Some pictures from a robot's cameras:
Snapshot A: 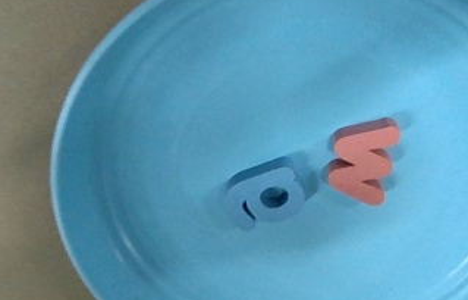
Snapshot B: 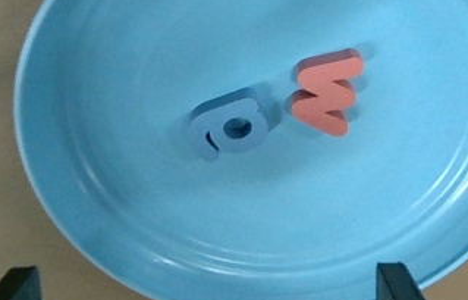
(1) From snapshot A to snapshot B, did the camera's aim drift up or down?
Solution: down
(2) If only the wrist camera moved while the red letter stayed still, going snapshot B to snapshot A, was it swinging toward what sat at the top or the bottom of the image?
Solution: the top
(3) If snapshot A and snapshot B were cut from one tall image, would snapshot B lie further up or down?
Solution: down
